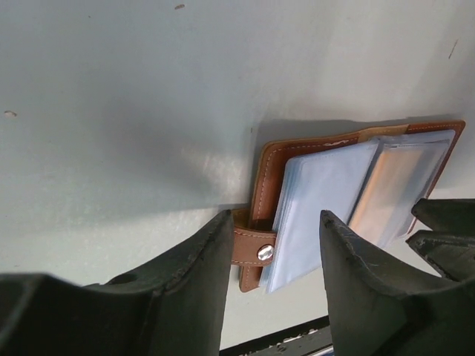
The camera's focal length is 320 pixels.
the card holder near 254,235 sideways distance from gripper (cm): 1 to the left
